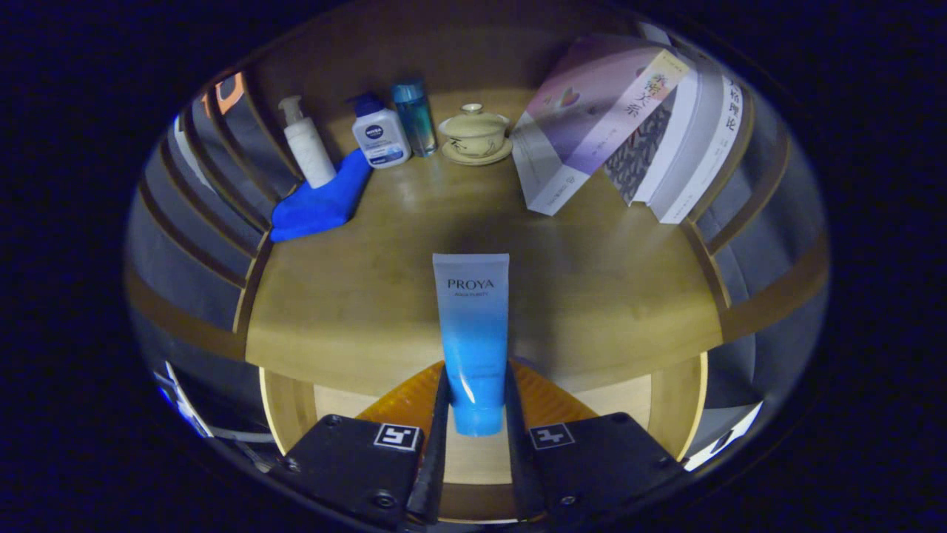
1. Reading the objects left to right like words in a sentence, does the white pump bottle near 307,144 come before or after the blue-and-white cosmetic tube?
before
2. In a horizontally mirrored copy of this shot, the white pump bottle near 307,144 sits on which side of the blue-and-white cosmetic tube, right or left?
right
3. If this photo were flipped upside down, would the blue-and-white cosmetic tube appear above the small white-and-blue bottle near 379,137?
yes
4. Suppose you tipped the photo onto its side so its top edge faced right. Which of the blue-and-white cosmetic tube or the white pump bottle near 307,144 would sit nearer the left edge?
the blue-and-white cosmetic tube
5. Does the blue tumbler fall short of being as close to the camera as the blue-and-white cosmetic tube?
yes
